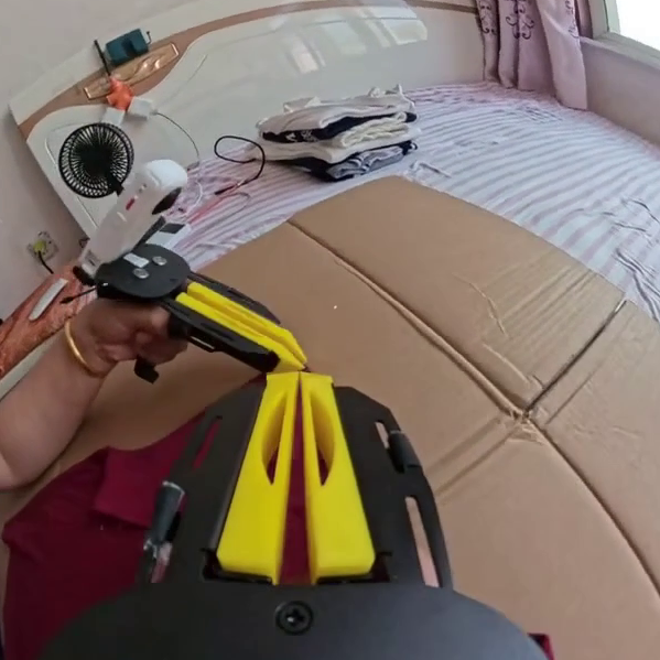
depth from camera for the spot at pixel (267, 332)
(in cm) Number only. 28.4
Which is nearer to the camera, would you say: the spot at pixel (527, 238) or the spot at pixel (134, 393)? spot at pixel (134, 393)
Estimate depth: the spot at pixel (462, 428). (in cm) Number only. 27.9
